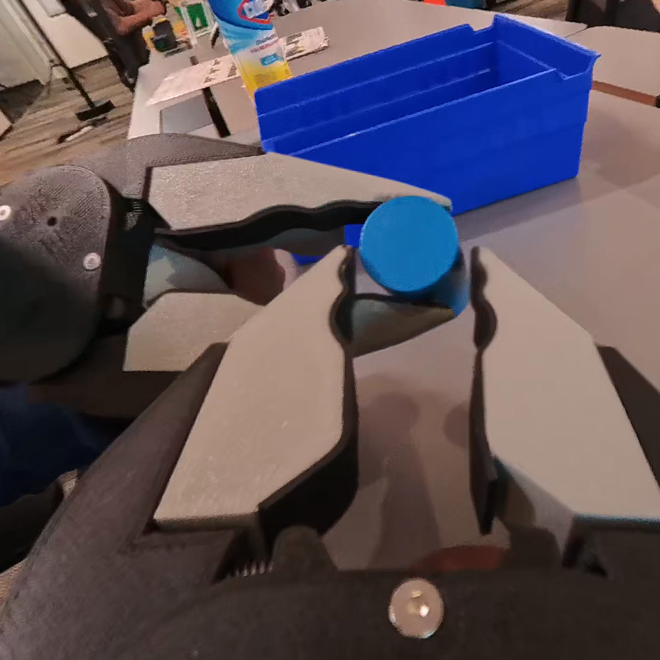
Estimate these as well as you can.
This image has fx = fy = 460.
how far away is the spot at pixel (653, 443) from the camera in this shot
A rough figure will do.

7 centimeters

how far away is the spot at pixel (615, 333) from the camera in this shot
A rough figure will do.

25 centimeters

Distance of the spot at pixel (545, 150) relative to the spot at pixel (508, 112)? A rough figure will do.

6 centimeters

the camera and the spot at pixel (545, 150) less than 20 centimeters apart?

no

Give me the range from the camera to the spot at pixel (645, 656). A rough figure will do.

4 centimeters

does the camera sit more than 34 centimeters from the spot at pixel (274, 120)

yes

